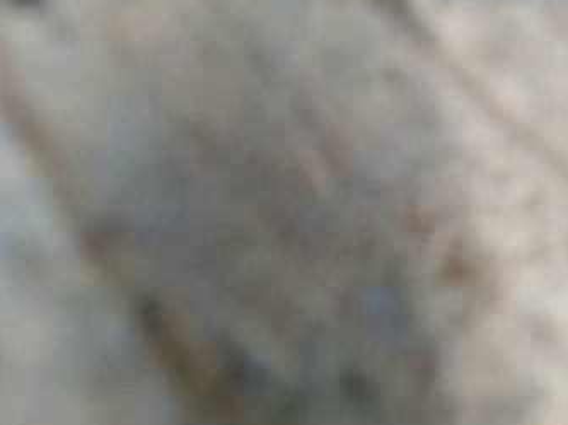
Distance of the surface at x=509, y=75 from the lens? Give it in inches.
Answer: It's 2.9 inches away.
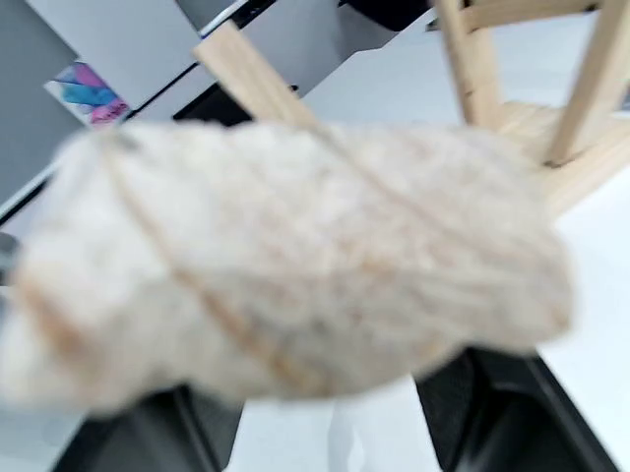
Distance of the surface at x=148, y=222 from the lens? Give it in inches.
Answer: It's 2.7 inches away.
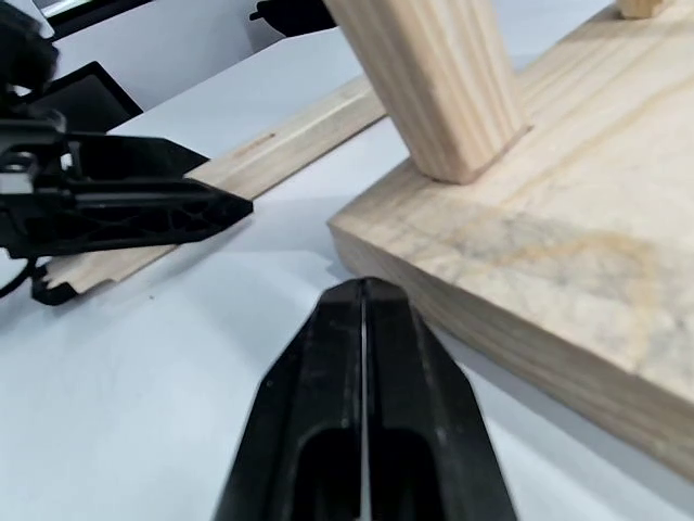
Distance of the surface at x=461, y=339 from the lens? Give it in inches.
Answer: It's 3.6 inches away.
